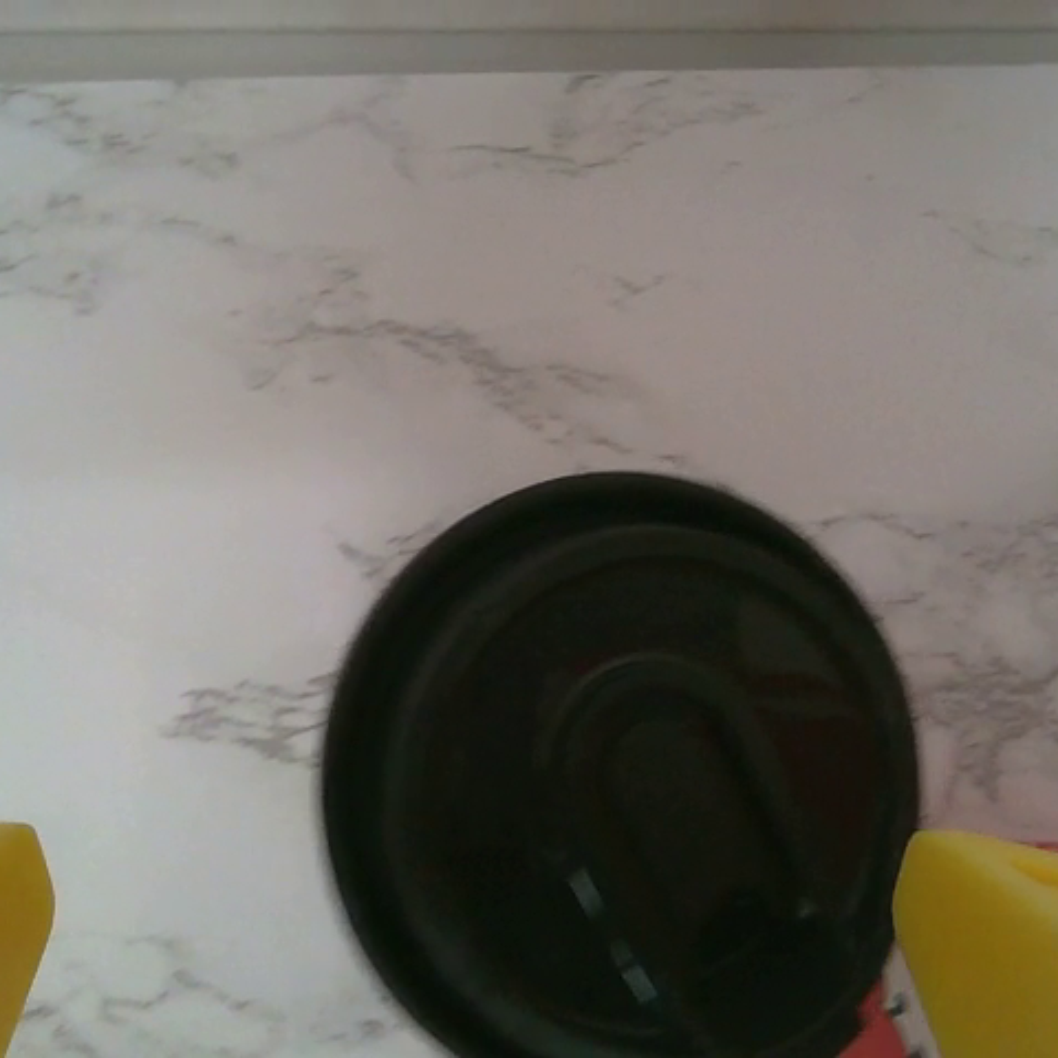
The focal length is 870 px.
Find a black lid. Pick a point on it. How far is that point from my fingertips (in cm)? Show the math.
Where the fingertips would meet: at (474, 871), depth ≈ 9.3 cm
Black lid: at (618, 754), depth ≈ 11.1 cm
Ahead = object depth − fingertip depth = 11.1 − 9.3 = 1.8 cm
Right of the fingertips ≈ 1.8 cm
Down from the fingertips ≈ -0.8 cm
Total distance = √(ahead² + right² + down²) = √(1.8² + 1.8² + (-0.8)²) = 2.7 cm
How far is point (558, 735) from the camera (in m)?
0.110
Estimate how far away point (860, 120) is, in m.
0.231
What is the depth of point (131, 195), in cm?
22.3
